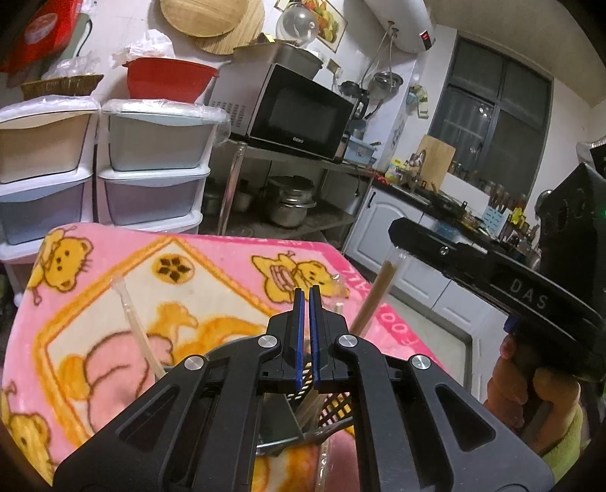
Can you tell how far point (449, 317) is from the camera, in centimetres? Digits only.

143.5

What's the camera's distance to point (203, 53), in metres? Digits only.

0.632

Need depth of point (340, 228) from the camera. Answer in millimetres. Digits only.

1772

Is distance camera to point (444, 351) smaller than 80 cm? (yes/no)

no

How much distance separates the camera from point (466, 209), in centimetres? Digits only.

165.9

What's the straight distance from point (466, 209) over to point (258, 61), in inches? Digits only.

75.6

